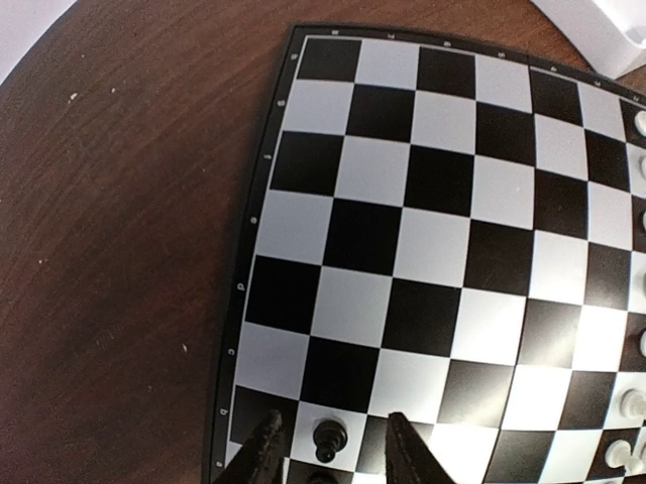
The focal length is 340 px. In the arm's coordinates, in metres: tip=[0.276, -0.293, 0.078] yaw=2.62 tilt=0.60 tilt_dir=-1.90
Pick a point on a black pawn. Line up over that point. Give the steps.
Black pawn: at (330, 436)
Spot straight below the gripper: (349, 389)
Error right in the picture ≈ -0.008 m
Error up in the picture ≈ -0.021 m
Picture right, in the arm's axes = (cos(yaw), sin(yaw)) = (cos(2.62), sin(2.62)) = (-0.867, 0.498)
Picture up, in the arm's axes = (-sin(yaw), cos(yaw)) = (-0.498, -0.867)
Move = error right * picture right + error up * picture up = -0.008 * (-0.867, 0.498) + (-0.021) * (-0.498, -0.867) = (0.017, 0.014) m
Target = tip + move = (0.276, -0.293) + (0.017, 0.014) = (0.293, -0.279) m
Distance to move = sqrt(0.017^2 + 0.014^2) = 0.022 m
Lined up to begin with (within 0.02 m)? 0.022 >= 0.02, so no
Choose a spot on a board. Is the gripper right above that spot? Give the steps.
Board: at (440, 264)
Spot straight below the gripper: (349, 389)
Error right in the picture ≈ 0.040 m
Error up in the picture ≈ 0.055 m
Picture right, in the arm's axes = (cos(yaw), sin(yaw)) = (cos(2.62), sin(2.62)) = (-0.867, 0.498)
Picture up, in the arm's axes = (-sin(yaw), cos(yaw)) = (-0.498, -0.867)
Move = error right * picture right + error up * picture up = 0.040 * (-0.867, 0.498) + 0.055 * (-0.498, -0.867) = (-0.062, -0.028) m
Target = tip + move = (0.276, -0.293) + (-0.062, -0.028) = (0.214, -0.321) m
Distance to move = sqrt((-0.062)^2 + (-0.028)^2) = 0.068 m
Lined up (within 0.02 m)? 0.068 >= 0.02, so no
